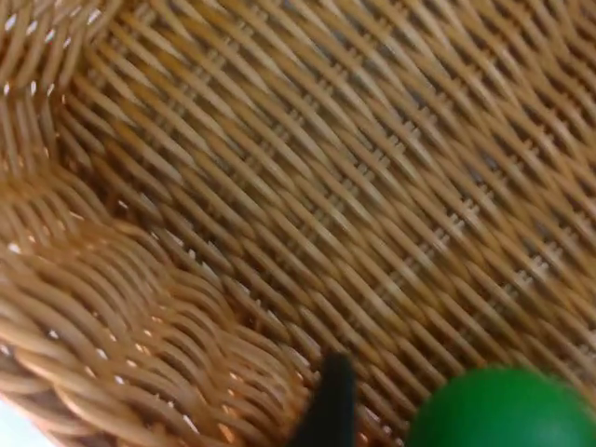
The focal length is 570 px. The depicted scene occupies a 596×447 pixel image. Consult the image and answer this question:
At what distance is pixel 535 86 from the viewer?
0.500ft

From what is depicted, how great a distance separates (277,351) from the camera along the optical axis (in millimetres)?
152

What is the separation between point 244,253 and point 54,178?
51 millimetres

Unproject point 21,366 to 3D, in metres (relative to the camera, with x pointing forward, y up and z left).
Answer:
(0.102, -0.023, 0.049)

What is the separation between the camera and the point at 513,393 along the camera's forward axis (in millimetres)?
117

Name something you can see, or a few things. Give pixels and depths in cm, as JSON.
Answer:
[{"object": "wicker floor", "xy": [372, 186], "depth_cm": 15.3}]

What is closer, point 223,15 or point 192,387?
point 192,387

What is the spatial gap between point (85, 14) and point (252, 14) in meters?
0.042

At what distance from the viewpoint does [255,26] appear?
0.150 m

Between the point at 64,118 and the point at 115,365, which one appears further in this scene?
the point at 64,118

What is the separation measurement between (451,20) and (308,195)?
5.8 cm

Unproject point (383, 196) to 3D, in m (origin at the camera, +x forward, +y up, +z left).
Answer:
(0.153, 0.010, -0.022)

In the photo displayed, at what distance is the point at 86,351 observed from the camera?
0.109 metres

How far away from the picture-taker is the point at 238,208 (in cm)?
15.2

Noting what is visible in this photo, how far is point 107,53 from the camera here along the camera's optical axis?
15.0 centimetres

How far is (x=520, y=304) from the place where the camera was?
0.508 ft
